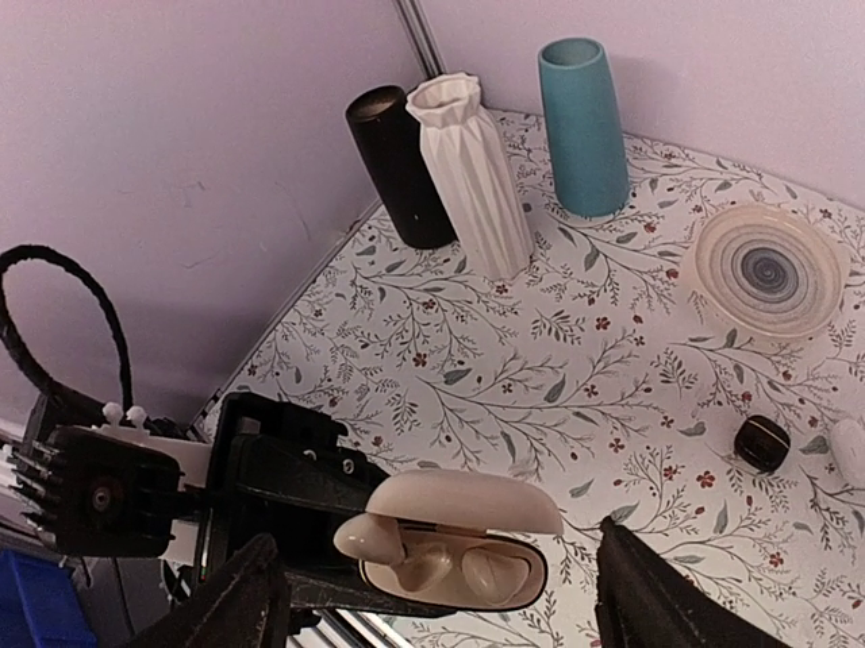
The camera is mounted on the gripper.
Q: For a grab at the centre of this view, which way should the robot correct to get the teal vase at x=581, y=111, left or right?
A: Right
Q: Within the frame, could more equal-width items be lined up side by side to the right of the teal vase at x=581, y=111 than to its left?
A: No
